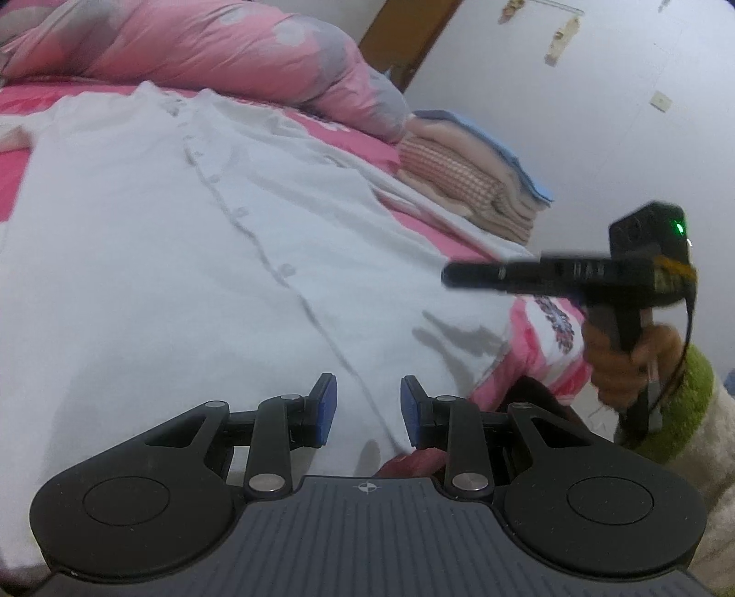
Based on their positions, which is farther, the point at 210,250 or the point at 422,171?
the point at 422,171

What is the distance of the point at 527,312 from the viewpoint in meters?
0.423

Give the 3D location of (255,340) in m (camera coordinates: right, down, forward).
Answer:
(-0.058, 0.019, 0.168)

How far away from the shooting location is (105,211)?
176mm

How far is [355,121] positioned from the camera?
0.942 m

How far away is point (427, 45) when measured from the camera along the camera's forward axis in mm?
1739

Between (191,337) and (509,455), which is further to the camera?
(191,337)

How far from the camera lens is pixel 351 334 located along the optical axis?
20.8 cm

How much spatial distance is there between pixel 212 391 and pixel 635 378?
0.893ft

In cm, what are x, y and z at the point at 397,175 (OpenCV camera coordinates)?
(5.9, -27.5, 70.9)

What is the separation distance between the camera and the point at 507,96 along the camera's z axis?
1.415 m

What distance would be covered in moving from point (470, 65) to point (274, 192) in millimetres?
1869

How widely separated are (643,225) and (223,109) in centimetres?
59.1

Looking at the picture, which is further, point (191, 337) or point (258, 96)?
point (258, 96)

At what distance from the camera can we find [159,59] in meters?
0.424

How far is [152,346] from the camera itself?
132 mm

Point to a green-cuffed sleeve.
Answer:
(694, 386)

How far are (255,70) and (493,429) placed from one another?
776mm
